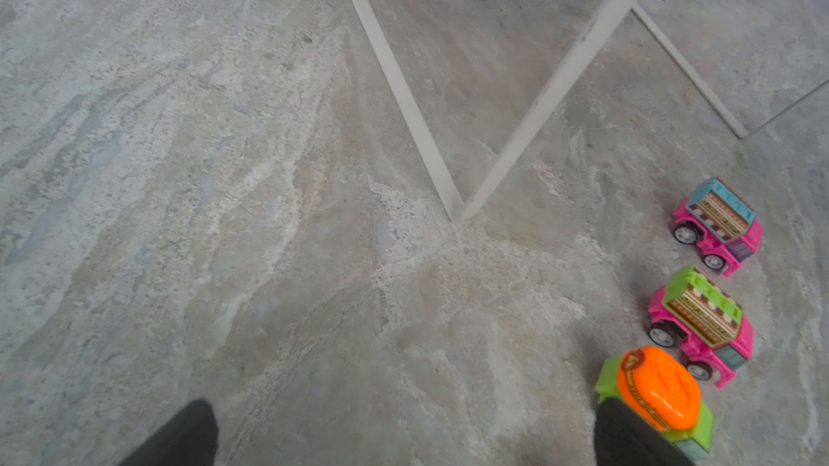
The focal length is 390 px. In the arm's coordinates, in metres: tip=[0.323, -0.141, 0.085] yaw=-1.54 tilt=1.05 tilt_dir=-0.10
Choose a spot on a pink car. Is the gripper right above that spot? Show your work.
Pink car: at (715, 219)
Where the gripper would land: (359, 438)
Error right in the image ≈ 0.205 m
Error up in the image ≈ 0.106 m
Image right, in the arm's axes = (cos(yaw), sin(yaw)) = (cos(-1.54), sin(-1.54)) = (0.031, -1.000)
Image up, in the arm's axes = (-sin(yaw), cos(yaw)) = (1.000, 0.031)
Move = error right × image right + error up × image up = 0.205 × (0.031, -1.000) + 0.106 × (1.000, 0.031) = (0.112, -0.202) m
Target = tip + move = (0.323, -0.141) + (0.112, -0.202) = (0.435, -0.343) m
Distance to move = √(0.112² + (-0.202)²) = 0.231 m
Lined up (within 0.02 m)? 0.231 ≥ 0.02, so no
